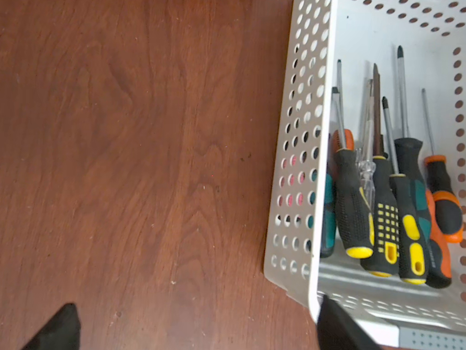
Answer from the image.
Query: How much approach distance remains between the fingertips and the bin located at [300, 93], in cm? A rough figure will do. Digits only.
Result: 18
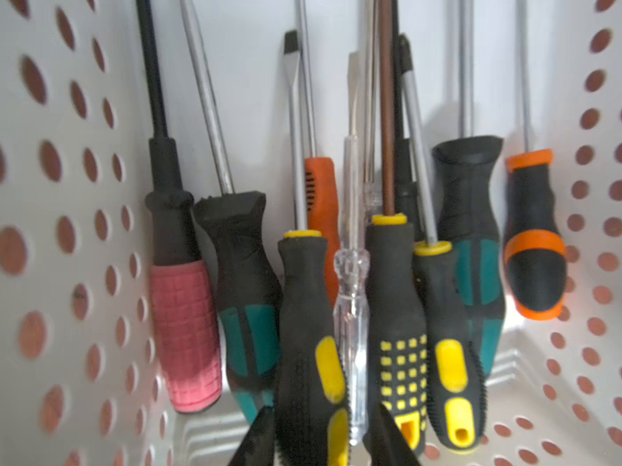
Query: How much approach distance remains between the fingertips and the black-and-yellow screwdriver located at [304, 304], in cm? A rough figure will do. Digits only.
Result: 2
